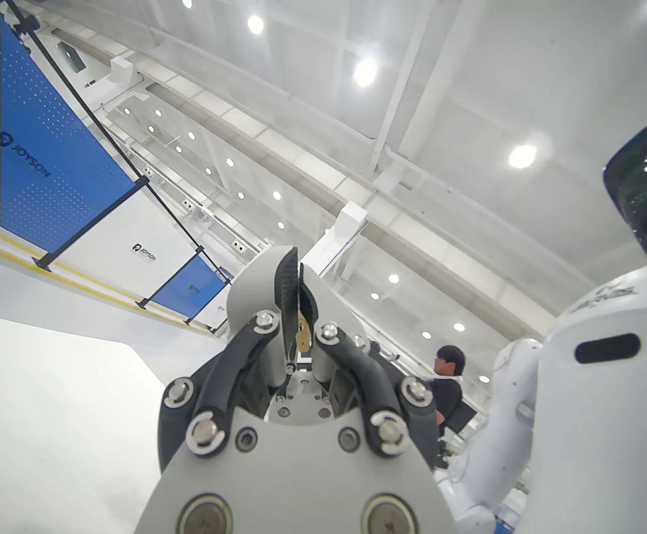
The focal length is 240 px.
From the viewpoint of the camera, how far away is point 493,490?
0.32 m

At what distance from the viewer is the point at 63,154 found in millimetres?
1586

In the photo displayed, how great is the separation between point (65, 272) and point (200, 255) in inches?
65.06

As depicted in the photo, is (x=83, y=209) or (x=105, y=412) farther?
(x=83, y=209)

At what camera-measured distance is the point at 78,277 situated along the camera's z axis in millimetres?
2264

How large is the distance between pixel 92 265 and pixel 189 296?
1743 millimetres

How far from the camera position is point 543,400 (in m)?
0.27

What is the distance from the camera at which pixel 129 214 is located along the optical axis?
7.630 feet

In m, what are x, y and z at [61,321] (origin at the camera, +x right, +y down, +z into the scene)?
(-1.661, 0.354, 1.535)

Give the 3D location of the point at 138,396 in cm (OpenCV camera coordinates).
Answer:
(-36.2, 27.4, 50.2)

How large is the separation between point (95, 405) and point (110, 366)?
0.15 m

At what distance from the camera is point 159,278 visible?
3.27 metres

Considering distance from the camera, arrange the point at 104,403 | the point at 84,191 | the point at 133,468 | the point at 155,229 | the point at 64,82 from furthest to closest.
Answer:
1. the point at 155,229
2. the point at 84,191
3. the point at 64,82
4. the point at 104,403
5. the point at 133,468

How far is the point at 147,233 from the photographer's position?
2646 millimetres

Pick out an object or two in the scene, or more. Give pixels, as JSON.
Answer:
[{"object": "small brass key", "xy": [302, 334]}]

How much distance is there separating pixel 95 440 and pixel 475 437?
594mm

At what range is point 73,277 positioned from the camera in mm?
2189

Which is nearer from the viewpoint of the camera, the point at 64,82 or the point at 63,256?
the point at 64,82
